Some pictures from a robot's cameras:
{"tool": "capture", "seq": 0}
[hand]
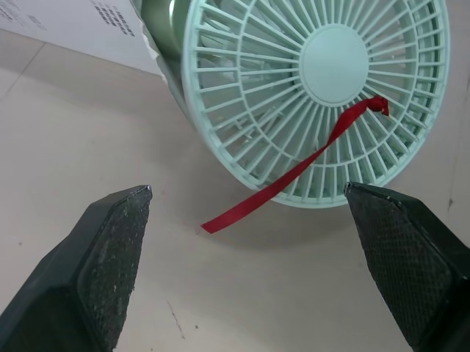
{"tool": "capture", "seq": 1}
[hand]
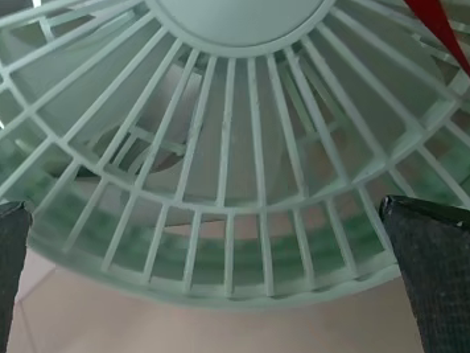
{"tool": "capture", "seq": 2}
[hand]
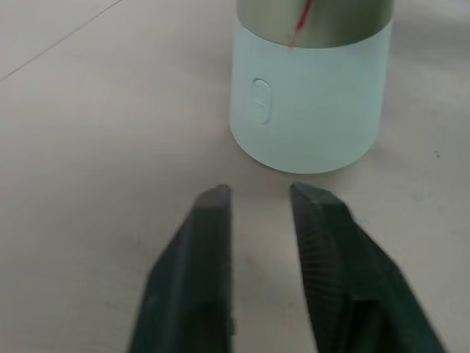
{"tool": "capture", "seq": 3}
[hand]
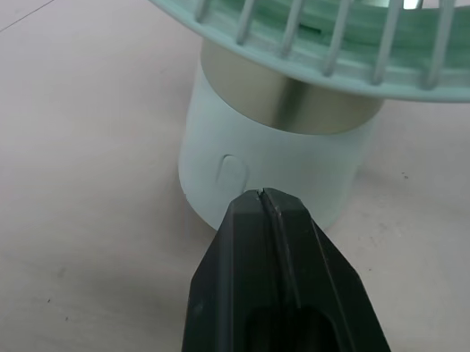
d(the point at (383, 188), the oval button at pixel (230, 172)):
3.2 in
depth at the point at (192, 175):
5.5 in
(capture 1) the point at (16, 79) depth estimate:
4.3 in
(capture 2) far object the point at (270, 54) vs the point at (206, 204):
the point at (270, 54)
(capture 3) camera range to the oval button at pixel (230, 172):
4.8 in
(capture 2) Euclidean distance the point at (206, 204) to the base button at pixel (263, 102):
3.5 in
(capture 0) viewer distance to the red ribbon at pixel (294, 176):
5.2 in
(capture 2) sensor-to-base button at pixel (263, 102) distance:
6.2 in
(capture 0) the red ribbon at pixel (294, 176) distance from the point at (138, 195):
2.8 in
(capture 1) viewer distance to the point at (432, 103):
4.2 in
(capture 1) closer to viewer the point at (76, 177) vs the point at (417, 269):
the point at (417, 269)
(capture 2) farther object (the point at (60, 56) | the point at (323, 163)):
the point at (60, 56)
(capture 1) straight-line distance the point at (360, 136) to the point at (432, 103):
0.6 in
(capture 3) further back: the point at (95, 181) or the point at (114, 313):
the point at (95, 181)
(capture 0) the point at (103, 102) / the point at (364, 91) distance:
7.8 in
